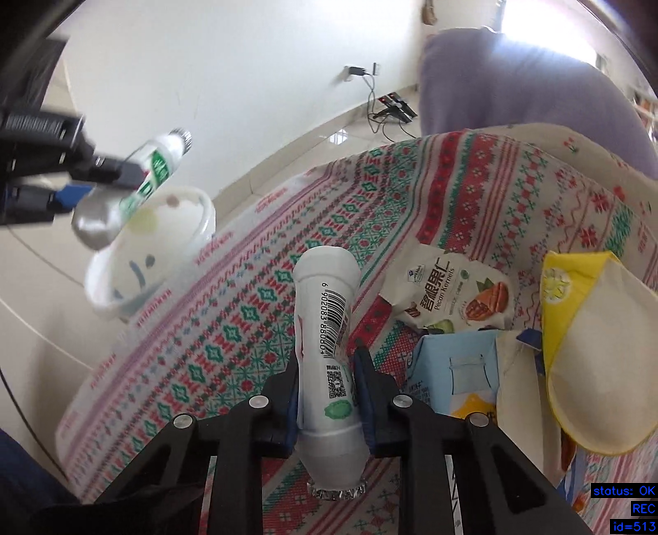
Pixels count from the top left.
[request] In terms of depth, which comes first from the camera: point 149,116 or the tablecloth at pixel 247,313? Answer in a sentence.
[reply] The nearer one is the tablecloth at pixel 247,313.
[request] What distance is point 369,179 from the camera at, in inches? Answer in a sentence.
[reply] That's 9 inches.
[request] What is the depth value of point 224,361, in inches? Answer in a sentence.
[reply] Point 224,361 sits about 5 inches away.
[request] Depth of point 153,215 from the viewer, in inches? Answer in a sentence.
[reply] It's 11 inches away.
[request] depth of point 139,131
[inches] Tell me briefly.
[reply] Approximately 13 inches.
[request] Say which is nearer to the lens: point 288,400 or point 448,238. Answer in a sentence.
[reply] Point 288,400 is in front.
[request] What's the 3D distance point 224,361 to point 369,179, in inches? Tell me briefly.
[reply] Roughly 8 inches.
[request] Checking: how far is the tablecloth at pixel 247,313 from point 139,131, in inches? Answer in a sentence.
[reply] My estimate is 20 inches.
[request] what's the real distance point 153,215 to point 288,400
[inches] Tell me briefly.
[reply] Around 14 inches, point to point.
